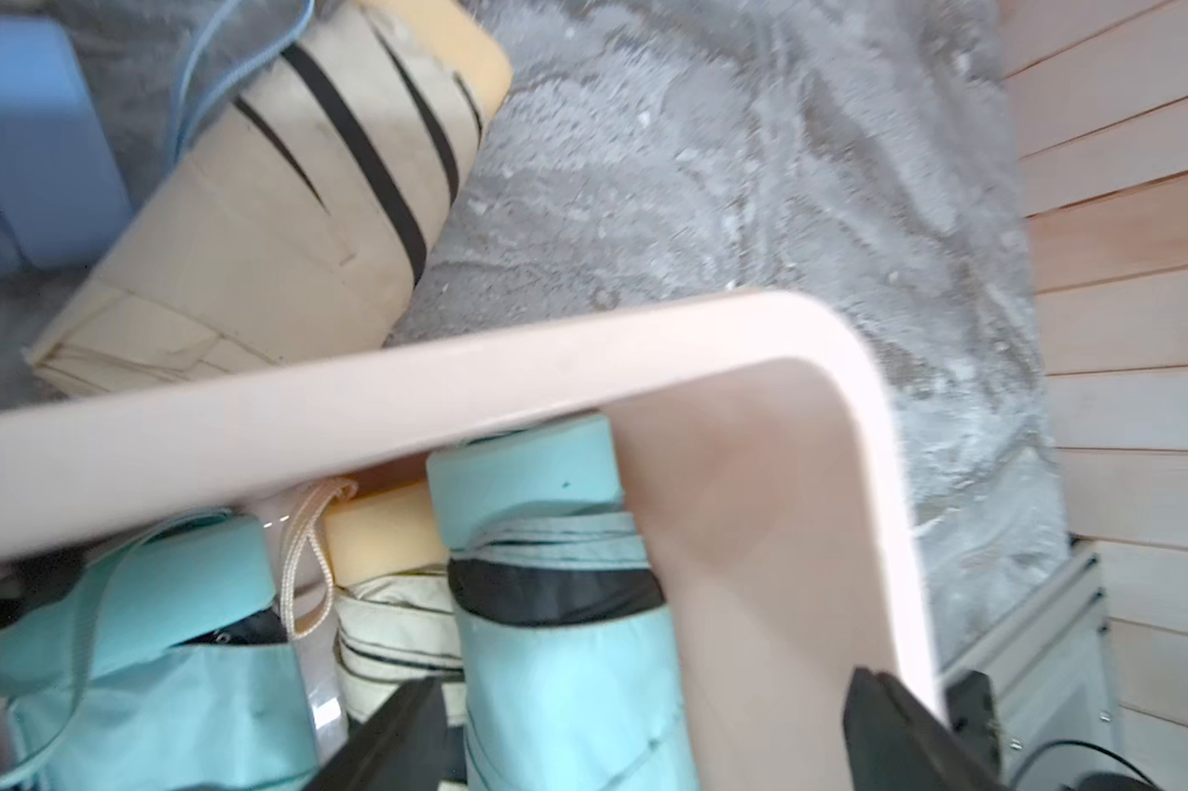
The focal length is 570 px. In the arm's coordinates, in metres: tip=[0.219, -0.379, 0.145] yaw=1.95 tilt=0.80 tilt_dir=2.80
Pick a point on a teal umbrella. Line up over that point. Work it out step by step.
Teal umbrella: pixel (564, 736)
Where the gripper would land: (535, 623)
Offset right in the image ≈ 0.007 m
Offset up in the image ≈ -0.025 m
Image right, in the arm's axes = (cos(yaw), sin(yaw)) = (cos(1.95), sin(1.95)) = (-0.370, 0.929)
Image up, in the arm's axes = (-sin(yaw), cos(yaw)) = (-0.929, -0.370)
Move = offset right × image right + offset up × image up = 0.007 × (-0.370, 0.929) + (-0.025) × (-0.929, -0.370) = (0.021, 0.016) m
New position = tip + move = (0.219, -0.379) + (0.021, 0.016) = (0.240, -0.363) m
Length of the move = √(0.021² + 0.016²) = 0.026 m
Lined up before the move (within 0.02 m)? 0.026 ≥ 0.02, so no
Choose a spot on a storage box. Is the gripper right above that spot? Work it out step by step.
Storage box: pixel (461, 381)
Where the gripper would land: (535, 623)
Offset right in the image ≈ -0.035 m
Offset up in the image ≈ 0.046 m
Image right, in the arm's axes = (cos(yaw), sin(yaw)) = (cos(1.95), sin(1.95)) = (-0.370, 0.929)
Image up, in the arm's axes = (-sin(yaw), cos(yaw)) = (-0.929, -0.370)
Move = offset right × image right + offset up × image up = -0.035 × (-0.370, 0.929) + 0.046 × (-0.929, -0.370) = (-0.030, -0.050) m
New position = tip + move = (0.219, -0.379) + (-0.030, -0.050) = (0.189, -0.429) m
Length of the move = √((-0.030)² + (-0.050)²) = 0.058 m
Lined up (within 0.02 m)? 0.058 ≥ 0.02, so no
